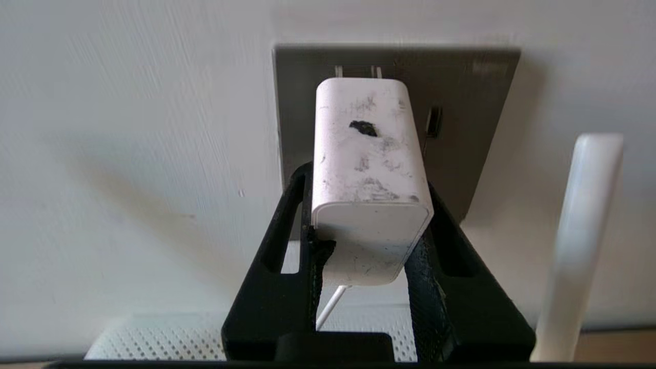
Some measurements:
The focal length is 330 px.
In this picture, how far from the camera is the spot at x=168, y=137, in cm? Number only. 13.8
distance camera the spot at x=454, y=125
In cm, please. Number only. 13.4
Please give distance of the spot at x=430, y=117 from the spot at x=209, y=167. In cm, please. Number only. 9.5
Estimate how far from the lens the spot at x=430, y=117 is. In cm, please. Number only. 13.2
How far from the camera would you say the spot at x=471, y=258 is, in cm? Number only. 8.2
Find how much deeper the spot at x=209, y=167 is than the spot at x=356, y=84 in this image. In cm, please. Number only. 3.5
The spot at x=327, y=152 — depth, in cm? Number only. 9.3
